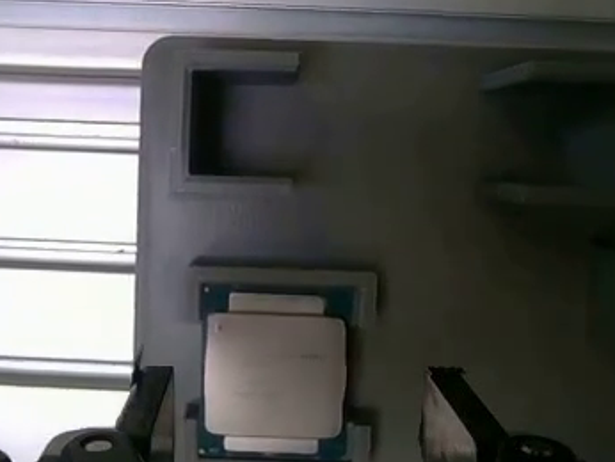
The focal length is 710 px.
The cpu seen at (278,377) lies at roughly 21.5 cm from the camera.
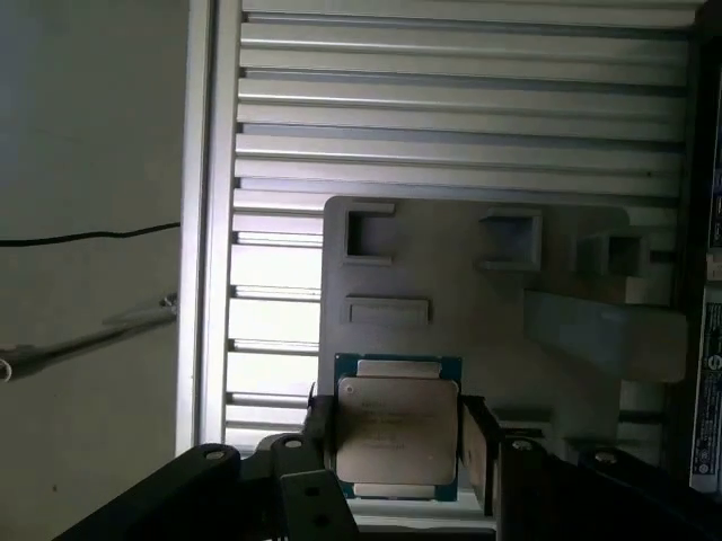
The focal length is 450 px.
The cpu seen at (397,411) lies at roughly 15.5 cm from the camera.
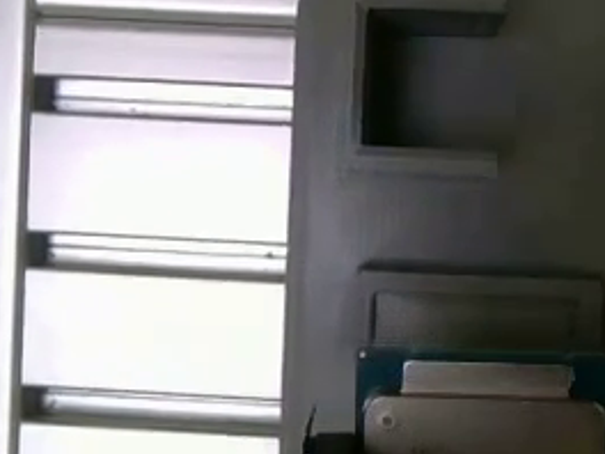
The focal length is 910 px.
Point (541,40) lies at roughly 21.2 cm from the camera.
